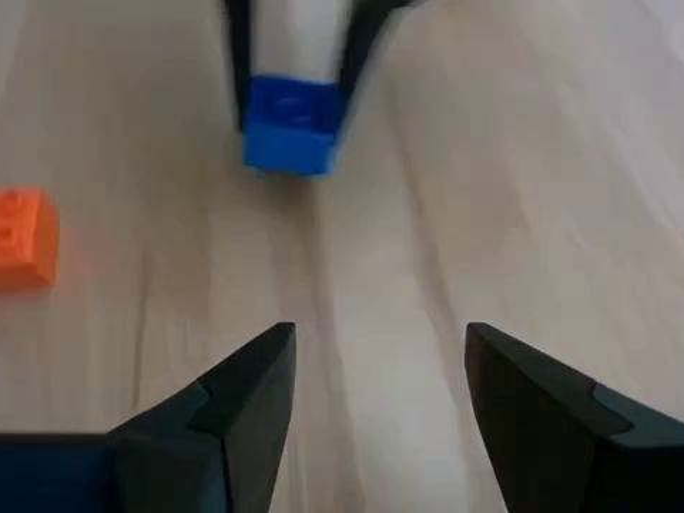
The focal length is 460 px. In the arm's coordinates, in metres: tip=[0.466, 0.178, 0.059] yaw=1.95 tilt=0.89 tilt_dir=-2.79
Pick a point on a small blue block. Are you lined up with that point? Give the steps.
Small blue block: at (294, 116)
Going straight down, the gripper lands at: (360, 398)
Error right in the image ≈ -0.025 m
Error up in the image ≈ 0.088 m
Image right, in the arm's axes = (cos(yaw), sin(yaw)) = (cos(1.95), sin(1.95)) = (-0.370, 0.929)
Image up, in the arm's axes = (-sin(yaw), cos(yaw)) = (-0.929, -0.370)
Move = error right * image right + error up * image up = -0.025 * (-0.370, 0.929) + 0.088 * (-0.929, -0.370) = (-0.073, -0.056) m
Target = tip + move = (0.466, 0.178) + (-0.073, -0.056) = (0.393, 0.122) m
Distance to move = sqrt((-0.073)^2 + (-0.056)^2) = 0.092 m
Lined up (within 0.02 m)? 0.092 >= 0.02, so no
